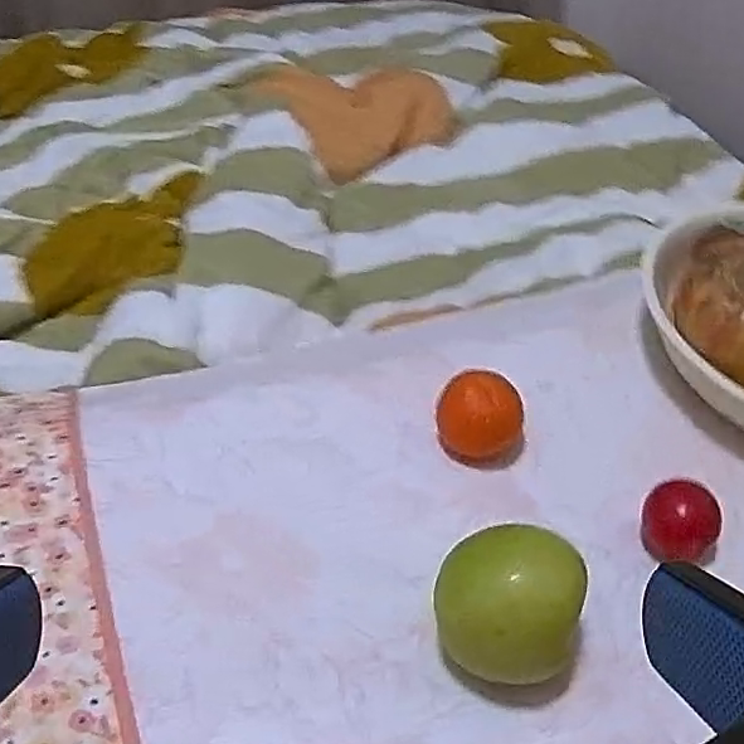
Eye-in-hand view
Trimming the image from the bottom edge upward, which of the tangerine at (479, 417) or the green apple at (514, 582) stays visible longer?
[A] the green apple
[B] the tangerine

B

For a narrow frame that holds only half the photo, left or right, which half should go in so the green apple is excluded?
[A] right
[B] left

B

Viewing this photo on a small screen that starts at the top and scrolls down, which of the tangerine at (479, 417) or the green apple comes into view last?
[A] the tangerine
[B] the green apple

B

